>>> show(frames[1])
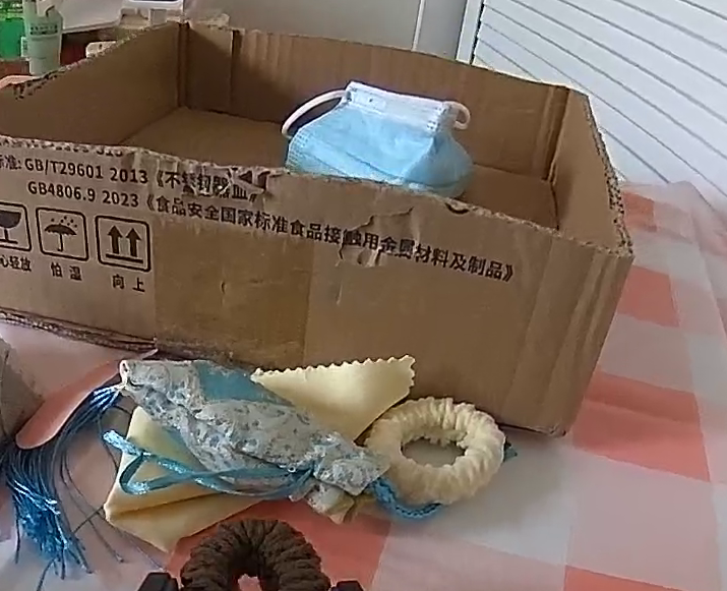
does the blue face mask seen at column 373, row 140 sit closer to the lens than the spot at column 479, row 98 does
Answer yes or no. yes
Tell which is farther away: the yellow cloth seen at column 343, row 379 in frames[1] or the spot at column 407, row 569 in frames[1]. yellow cloth seen at column 343, row 379 in frames[1]
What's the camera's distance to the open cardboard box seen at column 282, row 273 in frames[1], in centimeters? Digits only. 24.6
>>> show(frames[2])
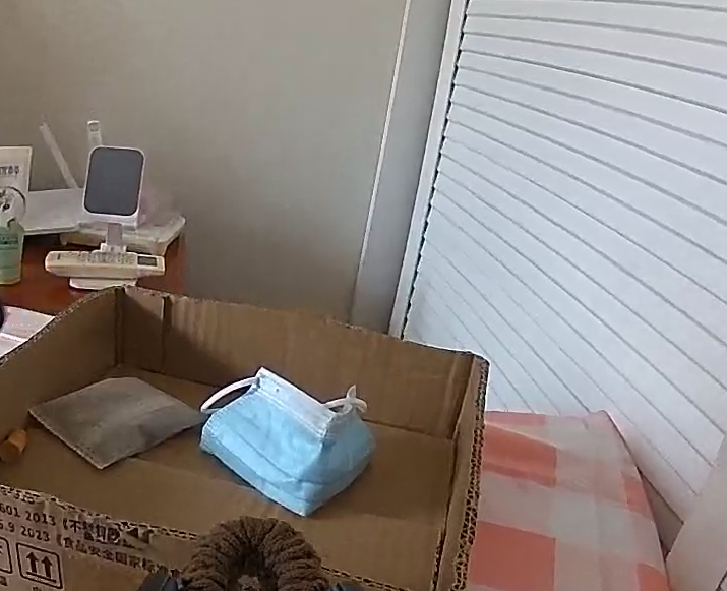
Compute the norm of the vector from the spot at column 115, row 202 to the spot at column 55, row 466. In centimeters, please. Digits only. 50.0
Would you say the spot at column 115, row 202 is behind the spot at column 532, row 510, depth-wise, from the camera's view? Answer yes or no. yes
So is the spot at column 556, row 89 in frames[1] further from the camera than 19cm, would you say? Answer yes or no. yes
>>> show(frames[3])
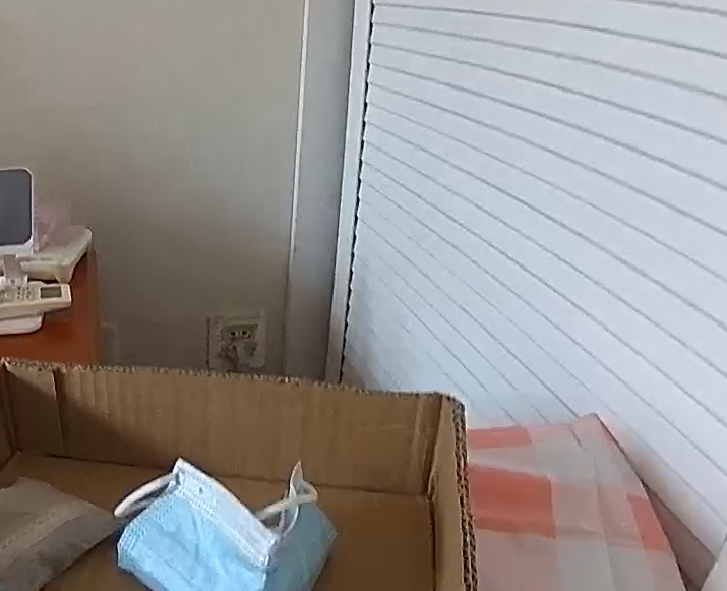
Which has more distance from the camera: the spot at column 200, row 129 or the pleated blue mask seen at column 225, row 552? spot at column 200, row 129
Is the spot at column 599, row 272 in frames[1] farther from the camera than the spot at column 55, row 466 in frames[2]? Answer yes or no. no
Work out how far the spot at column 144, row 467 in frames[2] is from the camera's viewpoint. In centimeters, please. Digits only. 39.5
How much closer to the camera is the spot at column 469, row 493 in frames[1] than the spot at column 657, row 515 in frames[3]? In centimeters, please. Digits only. 22.7
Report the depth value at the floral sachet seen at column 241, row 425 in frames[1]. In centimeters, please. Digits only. 19.8
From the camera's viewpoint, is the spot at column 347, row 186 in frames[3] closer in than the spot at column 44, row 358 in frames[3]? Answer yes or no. no
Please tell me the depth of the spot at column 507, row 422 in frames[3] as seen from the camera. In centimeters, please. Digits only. 64.5
